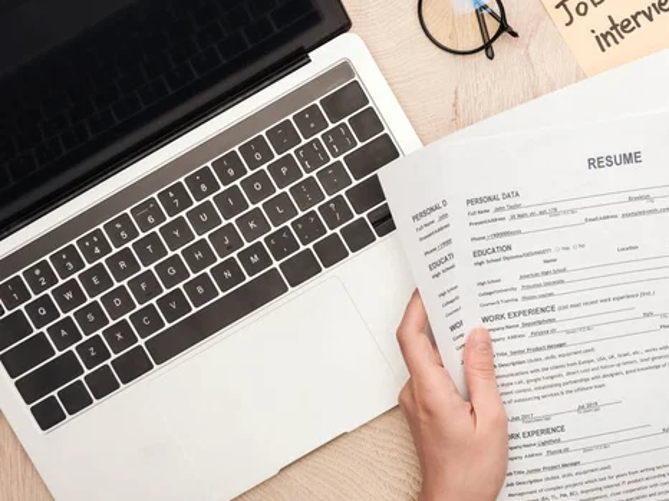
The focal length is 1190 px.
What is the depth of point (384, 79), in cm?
72.4
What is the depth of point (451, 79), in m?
0.745
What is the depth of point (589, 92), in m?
0.721
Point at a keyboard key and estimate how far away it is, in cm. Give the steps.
Pixel: (217, 316)
Edges: (150, 353), (282, 279)
Size in pixels = sqrt((282 - 150)^2 + (353 - 279)^2) = 151 px
Physical size: about 9.2 cm
Distance from the camera = focal length * physical size / size in pixels = 1190 * 9.2 / 151 = 72.5 cm
